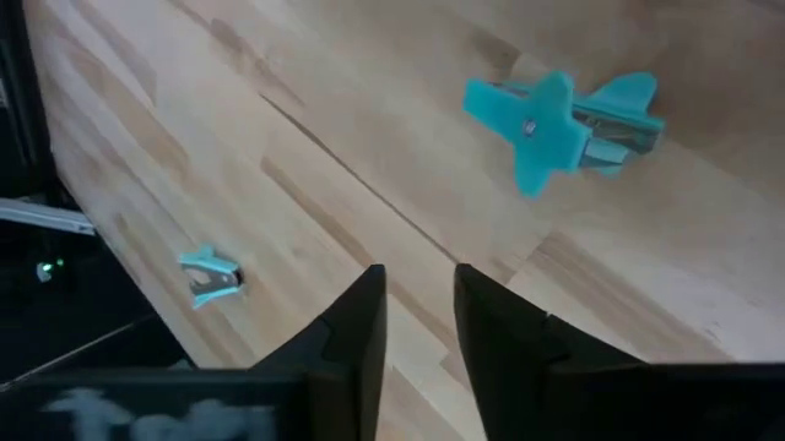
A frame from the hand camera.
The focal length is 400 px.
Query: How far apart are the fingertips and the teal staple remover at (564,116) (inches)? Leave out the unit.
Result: 2.2
